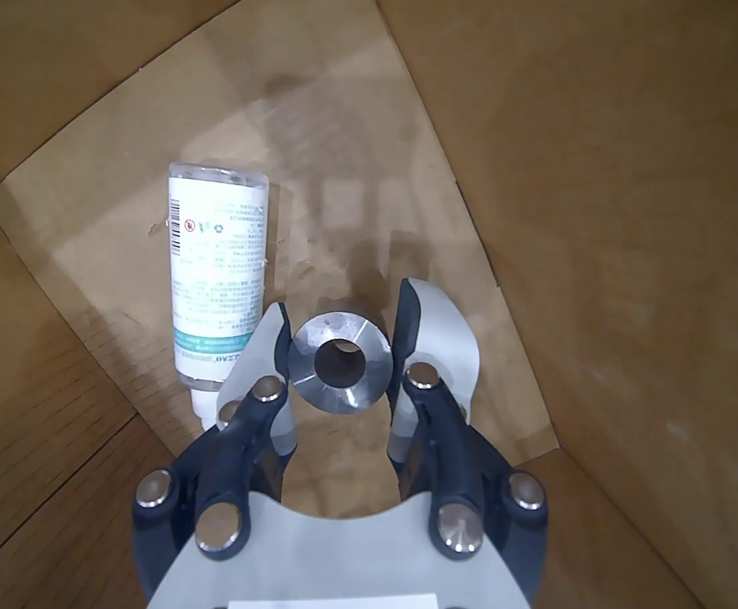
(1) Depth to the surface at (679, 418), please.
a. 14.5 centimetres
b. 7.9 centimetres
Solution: b.
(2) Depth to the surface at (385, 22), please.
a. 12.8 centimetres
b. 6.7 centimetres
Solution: a.
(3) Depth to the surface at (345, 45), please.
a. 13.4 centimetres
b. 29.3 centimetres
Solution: a.
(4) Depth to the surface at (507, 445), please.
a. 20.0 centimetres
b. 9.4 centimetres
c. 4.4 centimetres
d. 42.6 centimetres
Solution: a.
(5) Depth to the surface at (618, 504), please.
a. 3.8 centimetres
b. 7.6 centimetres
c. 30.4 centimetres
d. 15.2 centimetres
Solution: d.
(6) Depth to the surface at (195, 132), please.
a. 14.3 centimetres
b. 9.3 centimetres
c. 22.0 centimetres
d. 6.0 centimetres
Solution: a.
